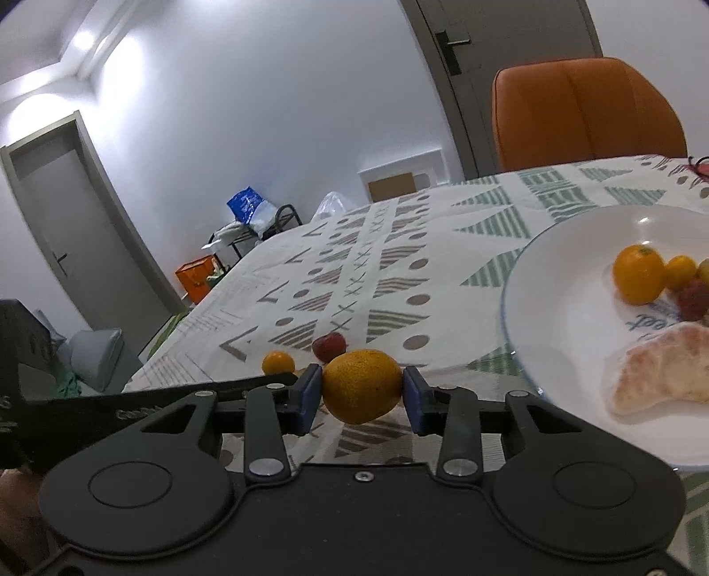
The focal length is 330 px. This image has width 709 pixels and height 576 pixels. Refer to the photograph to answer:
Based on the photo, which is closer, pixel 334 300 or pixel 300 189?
pixel 334 300

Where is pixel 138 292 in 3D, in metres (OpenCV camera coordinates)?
(-1.869, 0.003, 2.270)

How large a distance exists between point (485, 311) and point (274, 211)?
1834 millimetres

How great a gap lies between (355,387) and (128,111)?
276.3cm

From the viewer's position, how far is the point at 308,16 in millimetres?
1213

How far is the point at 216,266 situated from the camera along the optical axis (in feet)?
7.07

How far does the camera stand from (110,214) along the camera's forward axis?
2.05 meters

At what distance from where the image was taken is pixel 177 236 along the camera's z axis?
2.31 m

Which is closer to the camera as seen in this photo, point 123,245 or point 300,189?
point 300,189

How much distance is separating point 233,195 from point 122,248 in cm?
118.7

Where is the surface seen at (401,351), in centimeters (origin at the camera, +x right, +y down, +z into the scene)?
(2.5, 4.0, 22.3)

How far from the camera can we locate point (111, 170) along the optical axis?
6.494 feet

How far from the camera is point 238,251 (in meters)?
2.09

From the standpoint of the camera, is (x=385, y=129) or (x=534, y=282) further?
(x=385, y=129)

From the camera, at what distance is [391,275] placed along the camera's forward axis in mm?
304

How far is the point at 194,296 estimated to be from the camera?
245.6 centimetres

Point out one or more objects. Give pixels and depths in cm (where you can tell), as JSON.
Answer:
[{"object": "large orange", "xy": [361, 386], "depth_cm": 12.0}, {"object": "smaller orange fruit", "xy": [680, 271]}, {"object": "reddish fruit", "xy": [694, 299]}, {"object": "white plate", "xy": [567, 284], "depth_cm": 18.6}, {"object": "peeled citrus segment", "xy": [660, 372]}]

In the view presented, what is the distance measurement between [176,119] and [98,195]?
1.02 metres
